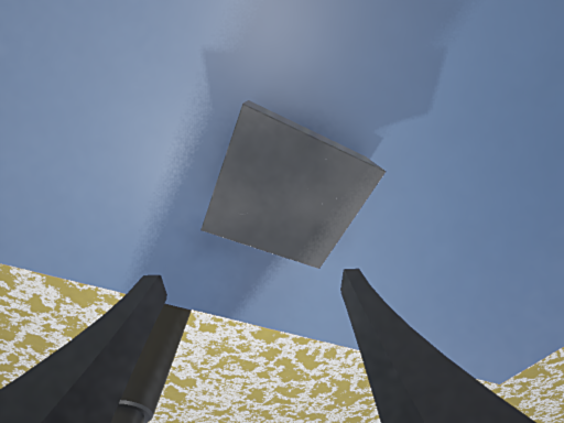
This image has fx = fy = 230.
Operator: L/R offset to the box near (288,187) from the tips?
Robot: 1.9 cm to the right
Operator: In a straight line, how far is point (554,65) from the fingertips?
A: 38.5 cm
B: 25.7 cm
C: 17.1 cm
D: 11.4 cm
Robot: B
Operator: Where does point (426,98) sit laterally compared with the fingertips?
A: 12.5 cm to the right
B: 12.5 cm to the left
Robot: A
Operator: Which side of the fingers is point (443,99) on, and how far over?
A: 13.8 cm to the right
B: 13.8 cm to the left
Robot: A
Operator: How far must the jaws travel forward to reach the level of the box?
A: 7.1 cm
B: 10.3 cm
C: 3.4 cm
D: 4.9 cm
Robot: A
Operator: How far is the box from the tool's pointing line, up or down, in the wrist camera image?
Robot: 1.8 cm up
